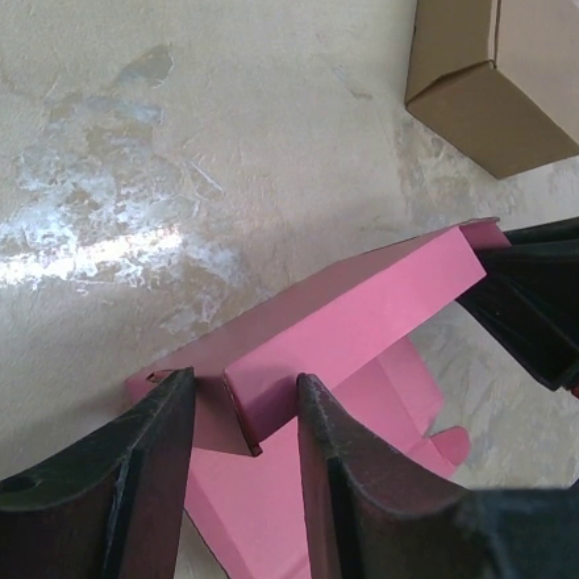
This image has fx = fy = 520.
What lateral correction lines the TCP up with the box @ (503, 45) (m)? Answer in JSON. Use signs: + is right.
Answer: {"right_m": 0.137}
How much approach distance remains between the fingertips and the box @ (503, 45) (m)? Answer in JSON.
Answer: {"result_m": 0.210}
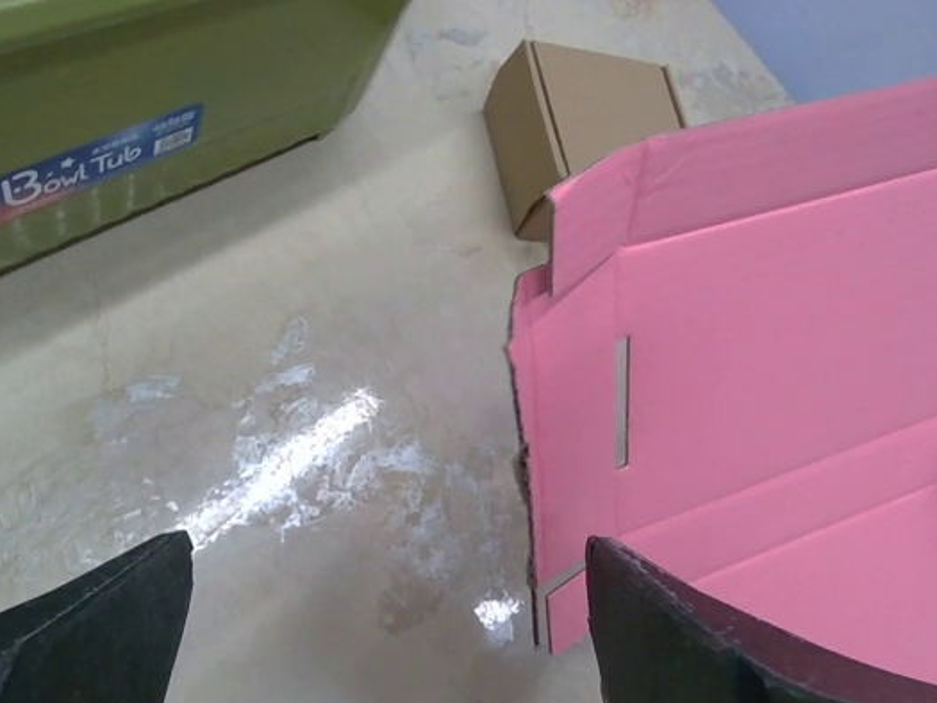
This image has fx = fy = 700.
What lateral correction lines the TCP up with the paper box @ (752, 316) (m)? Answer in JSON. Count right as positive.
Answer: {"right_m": 0.088}
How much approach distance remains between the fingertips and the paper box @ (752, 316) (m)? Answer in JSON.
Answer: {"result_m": 0.051}
